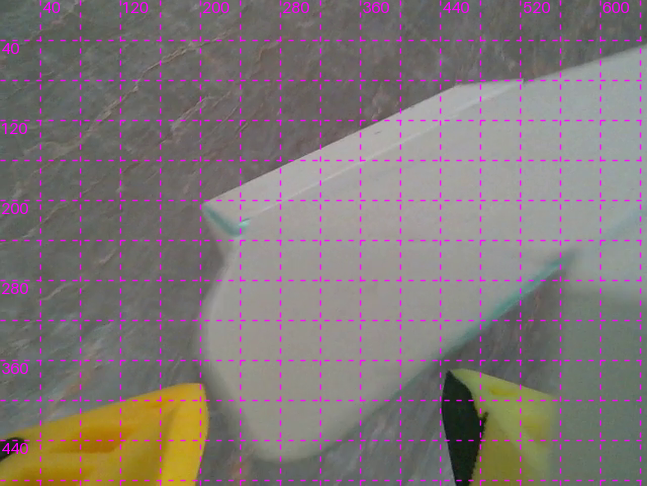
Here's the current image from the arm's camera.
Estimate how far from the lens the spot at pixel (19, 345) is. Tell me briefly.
The depth of the spot at pixel (19, 345) is 0.211 metres.
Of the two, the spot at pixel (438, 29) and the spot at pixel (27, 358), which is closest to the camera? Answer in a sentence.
Between the spot at pixel (438, 29) and the spot at pixel (27, 358), the one more in the foreground is the spot at pixel (27, 358).
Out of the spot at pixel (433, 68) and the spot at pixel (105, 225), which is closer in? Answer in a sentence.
When the spot at pixel (433, 68) and the spot at pixel (105, 225) are compared by distance to the camera, the closer is the spot at pixel (105, 225).
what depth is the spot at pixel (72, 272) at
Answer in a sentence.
As far as I can tell, the spot at pixel (72, 272) is 0.224 metres from the camera.
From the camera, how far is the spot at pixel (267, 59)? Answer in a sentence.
The spot at pixel (267, 59) appears at a camera distance of 0.279 metres.
